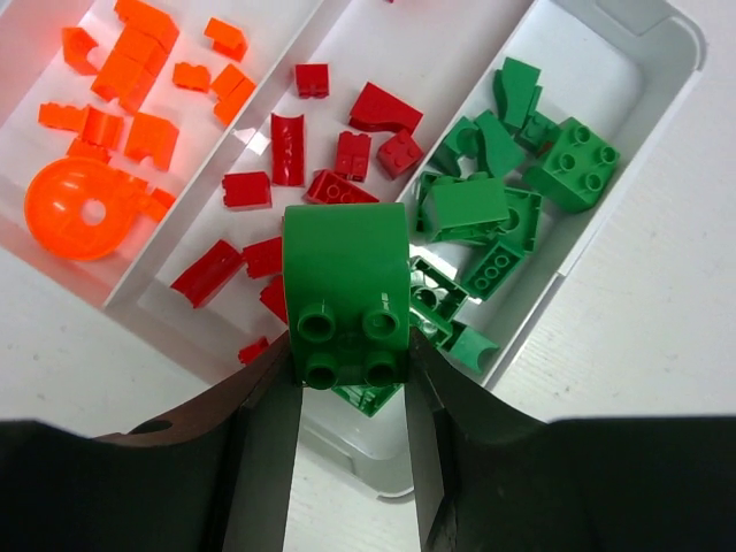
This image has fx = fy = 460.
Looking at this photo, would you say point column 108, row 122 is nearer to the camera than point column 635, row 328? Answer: Yes
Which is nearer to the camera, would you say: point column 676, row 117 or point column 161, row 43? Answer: Point column 161, row 43
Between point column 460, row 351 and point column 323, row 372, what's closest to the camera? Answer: Point column 323, row 372
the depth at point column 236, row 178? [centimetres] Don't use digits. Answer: Twenty-two centimetres
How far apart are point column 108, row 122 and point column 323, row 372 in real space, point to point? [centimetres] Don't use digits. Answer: Eighteen centimetres
